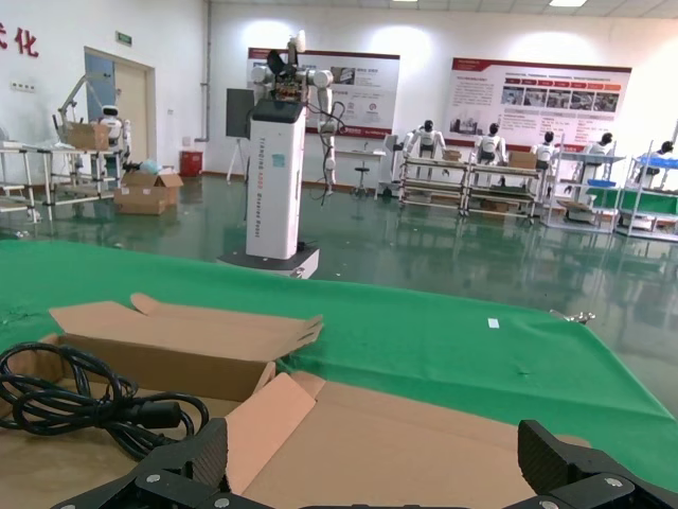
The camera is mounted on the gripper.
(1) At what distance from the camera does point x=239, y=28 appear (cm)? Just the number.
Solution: 652
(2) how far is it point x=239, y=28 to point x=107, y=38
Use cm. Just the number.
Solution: 203
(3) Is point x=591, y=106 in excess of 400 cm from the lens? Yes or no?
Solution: Yes.
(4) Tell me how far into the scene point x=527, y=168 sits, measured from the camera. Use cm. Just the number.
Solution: 575
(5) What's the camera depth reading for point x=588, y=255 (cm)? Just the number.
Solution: 441
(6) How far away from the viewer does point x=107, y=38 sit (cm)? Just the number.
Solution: 531
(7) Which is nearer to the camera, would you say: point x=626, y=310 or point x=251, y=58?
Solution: point x=626, y=310
